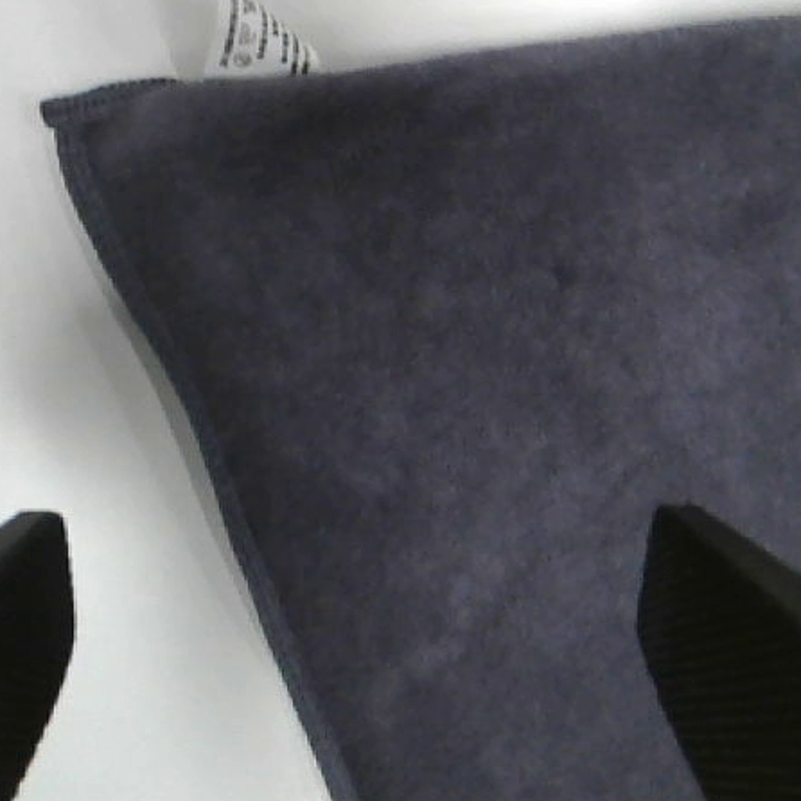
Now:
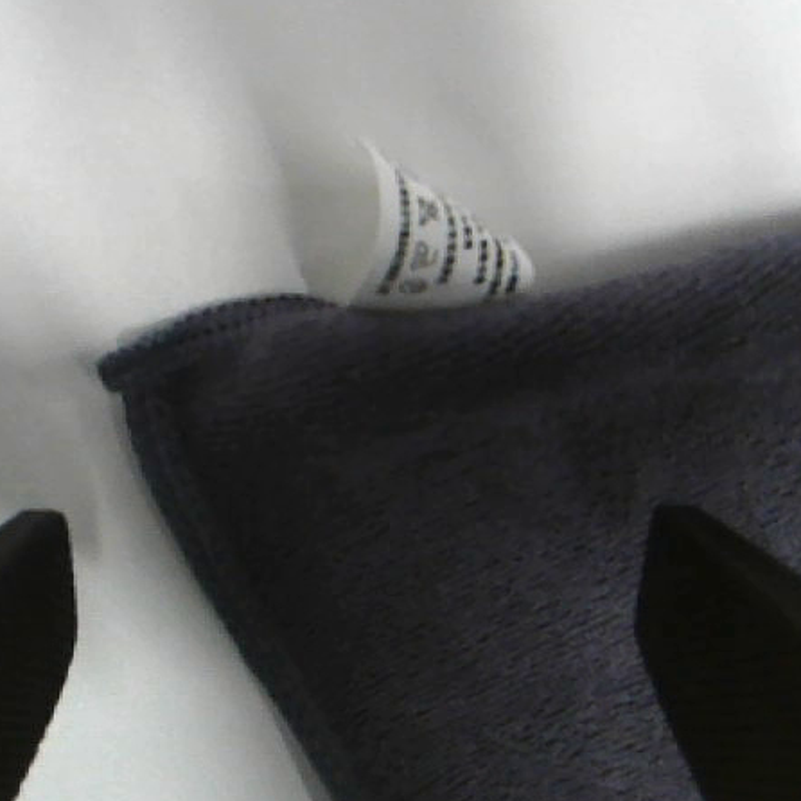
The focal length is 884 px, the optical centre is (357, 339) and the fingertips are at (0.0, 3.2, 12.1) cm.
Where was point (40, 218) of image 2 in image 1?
out of view
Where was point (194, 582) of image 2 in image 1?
[104, 277]
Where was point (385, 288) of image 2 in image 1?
[223, 59]
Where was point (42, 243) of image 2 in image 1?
out of view
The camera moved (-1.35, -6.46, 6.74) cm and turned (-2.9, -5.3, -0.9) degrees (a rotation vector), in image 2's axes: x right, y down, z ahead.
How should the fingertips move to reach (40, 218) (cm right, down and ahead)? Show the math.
Same point in image 1: out of view, so can't triangulate
Depth ~ 13.1 cm
Right of the camera = (x - centre x) * depth / focal length = (40 - 357) * 13.1 / 884 = -4.7 cm
Down from the camera = (y - centre y) * depth / focal length = (218 - 339) * 13.1 / 884 = -1.8 cm
Offset = (right, down, depth) - fingertips = (-4.7, -1.8, 13.1) - (0.0, 3.2, 12.1) = (-4.7, -5.0, 1.0) cm
Would the fingertips close on that exact spot? no
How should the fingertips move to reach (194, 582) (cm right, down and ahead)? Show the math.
Same point in image 1: (104, 277)
Lens distortion: small
With the camera's turn undone = (104, 277) rotated by (2.9, 5.3, 0.9) degrees = (191, 230)
Shift in y = 230 - 582 = -352 px
Pixels from centre = 230 - 339 = -109 px
Depth = (focal length * move down - pixels from centre * move ahead) / shift = (884 * (-6.46) - (-109) * 6.74) / (-352) = (-5710.64 - (-734.66)) / (-352) = -4975.98 / (-352) = 14.1 cm
Right of the camera = (x - centre x) * depth / focal length = (194 - 357) * 14.1 / 884 = -2.6 cm
Down from the camera = (y - centre y) * depth / focal length = (582 - 339) * 14.1 / 884 = 3.9 cm
Offset = (right, down, depth) - fingertips = (-2.6, 3.9, 14.1) - (0.0, 3.2, 12.1) = (-2.6, 0.7, 2.0) cm
Would the fingertips close on that exact spot? no
